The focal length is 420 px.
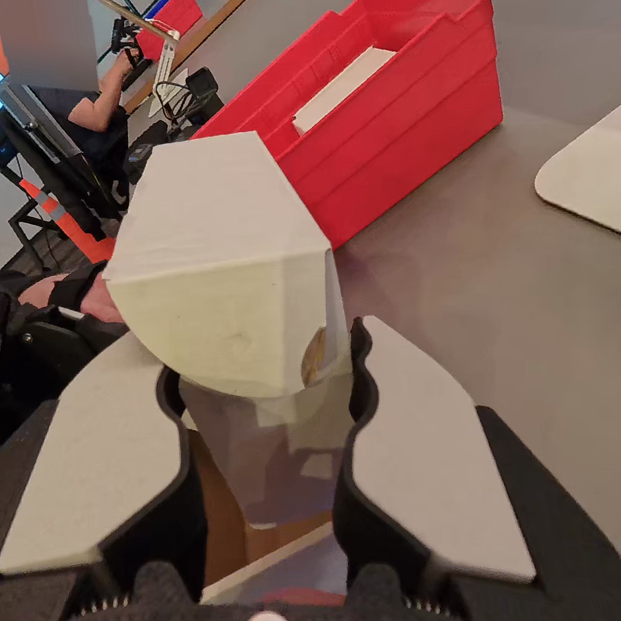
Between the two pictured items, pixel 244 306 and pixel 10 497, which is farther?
pixel 244 306

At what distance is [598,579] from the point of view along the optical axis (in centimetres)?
6.1

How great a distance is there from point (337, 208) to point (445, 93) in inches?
4.20

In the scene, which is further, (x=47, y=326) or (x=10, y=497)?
(x=47, y=326)

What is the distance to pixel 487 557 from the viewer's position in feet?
0.204

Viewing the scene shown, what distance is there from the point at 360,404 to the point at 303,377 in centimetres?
1.5

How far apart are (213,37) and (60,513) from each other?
1861 mm

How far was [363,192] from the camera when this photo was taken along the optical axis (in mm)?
358

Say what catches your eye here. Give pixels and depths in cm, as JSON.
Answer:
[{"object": "smooth grey bench", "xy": [527, 336], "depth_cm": 24.4}, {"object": "red plastic bin", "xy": [390, 139], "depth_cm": 33.9}]

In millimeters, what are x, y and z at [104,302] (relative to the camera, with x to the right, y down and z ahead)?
(-131, -4, 256)

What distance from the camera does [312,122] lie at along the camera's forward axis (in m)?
0.439

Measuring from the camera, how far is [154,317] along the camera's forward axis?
92 millimetres

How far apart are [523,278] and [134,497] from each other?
260 mm

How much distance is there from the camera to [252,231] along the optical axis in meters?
0.103

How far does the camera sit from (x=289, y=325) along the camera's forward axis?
0.100 metres

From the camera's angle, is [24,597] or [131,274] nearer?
[24,597]

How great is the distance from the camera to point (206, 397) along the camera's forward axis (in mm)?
109

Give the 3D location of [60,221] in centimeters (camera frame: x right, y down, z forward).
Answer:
(-169.4, -58.6, 275.0)
